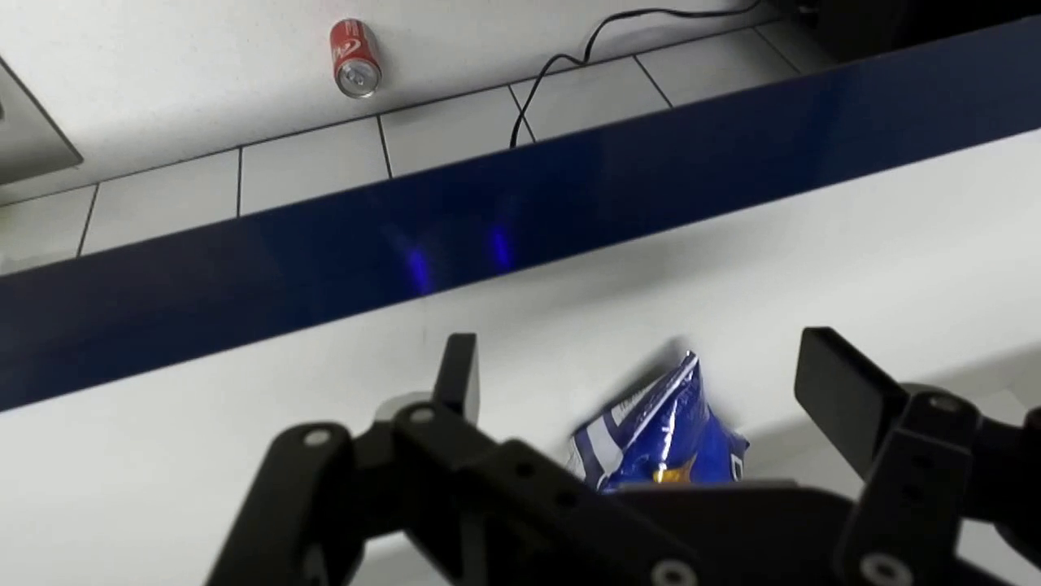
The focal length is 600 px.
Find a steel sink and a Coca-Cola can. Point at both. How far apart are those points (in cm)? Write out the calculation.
Steel sink: at (32, 134), depth ≈ 78.3 cm
Coca-Cola can: at (355, 62), depth ≈ 74.1 cm
Gap across the image ≈ 44.2 cm
Depth gap = 78.3 - 74.1 = 4.2 cm
Total distance = √(gap across the image² + depth gap²) = √(44.2² + 4.2²) = 44.4 cm
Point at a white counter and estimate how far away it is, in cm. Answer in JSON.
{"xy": [204, 65], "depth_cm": 76.8}
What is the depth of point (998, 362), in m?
0.47
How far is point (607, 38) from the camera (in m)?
0.86
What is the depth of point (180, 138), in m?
0.84
